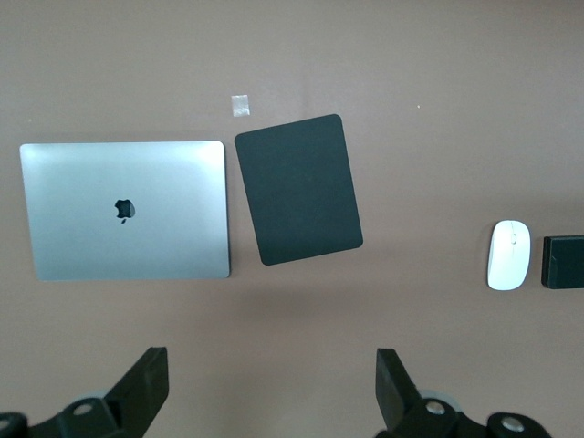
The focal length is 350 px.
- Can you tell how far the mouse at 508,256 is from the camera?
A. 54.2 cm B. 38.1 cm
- A.
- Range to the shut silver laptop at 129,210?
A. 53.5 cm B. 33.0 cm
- A.
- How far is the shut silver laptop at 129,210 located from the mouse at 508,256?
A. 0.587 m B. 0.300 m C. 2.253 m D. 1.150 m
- A.
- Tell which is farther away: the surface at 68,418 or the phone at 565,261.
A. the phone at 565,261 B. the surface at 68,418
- A.
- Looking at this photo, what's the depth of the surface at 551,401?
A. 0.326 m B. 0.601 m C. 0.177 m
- B.
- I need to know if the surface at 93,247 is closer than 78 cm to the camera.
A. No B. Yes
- B.
